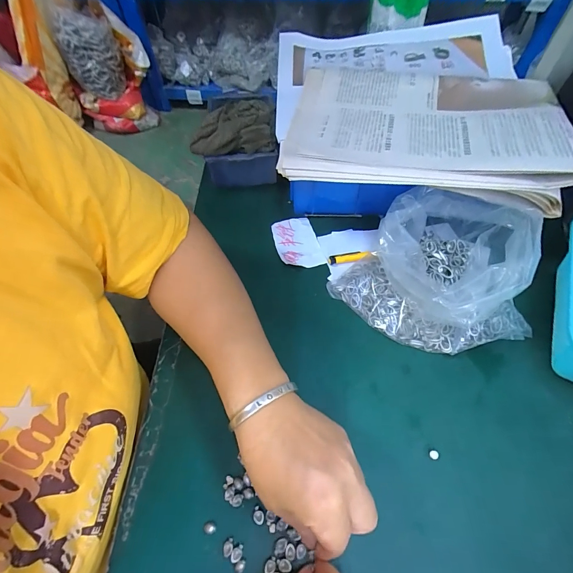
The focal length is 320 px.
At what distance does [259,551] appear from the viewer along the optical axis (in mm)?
240

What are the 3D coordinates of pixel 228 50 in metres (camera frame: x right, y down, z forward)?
(-0.373, -1.526, 2.051)

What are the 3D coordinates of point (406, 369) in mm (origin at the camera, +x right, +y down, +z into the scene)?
(119, 82, 314)

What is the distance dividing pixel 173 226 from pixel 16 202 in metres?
0.110

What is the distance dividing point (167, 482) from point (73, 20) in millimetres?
2294

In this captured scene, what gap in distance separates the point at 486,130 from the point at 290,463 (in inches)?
14.08

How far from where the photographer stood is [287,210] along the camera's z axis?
0.424 meters

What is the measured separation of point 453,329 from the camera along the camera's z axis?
30.8 cm

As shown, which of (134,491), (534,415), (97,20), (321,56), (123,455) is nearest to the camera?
(123,455)

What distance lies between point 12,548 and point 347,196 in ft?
1.353

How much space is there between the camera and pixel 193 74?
6.977 ft

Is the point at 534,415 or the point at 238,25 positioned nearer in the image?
the point at 534,415

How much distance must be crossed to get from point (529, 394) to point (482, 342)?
59 mm

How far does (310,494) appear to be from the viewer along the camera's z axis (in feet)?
0.641

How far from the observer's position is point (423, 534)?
0.248 m

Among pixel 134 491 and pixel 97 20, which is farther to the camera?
pixel 97 20

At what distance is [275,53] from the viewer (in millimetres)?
2002

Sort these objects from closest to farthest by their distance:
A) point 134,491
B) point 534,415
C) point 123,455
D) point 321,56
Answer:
point 123,455 < point 134,491 < point 534,415 < point 321,56

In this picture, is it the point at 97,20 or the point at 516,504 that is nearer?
the point at 516,504

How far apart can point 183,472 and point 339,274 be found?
247 millimetres

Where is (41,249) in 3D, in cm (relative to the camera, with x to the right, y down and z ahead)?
(-13.4, -2.0, 17.4)

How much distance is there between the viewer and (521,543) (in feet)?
0.799

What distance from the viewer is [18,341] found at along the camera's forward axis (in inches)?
6.64
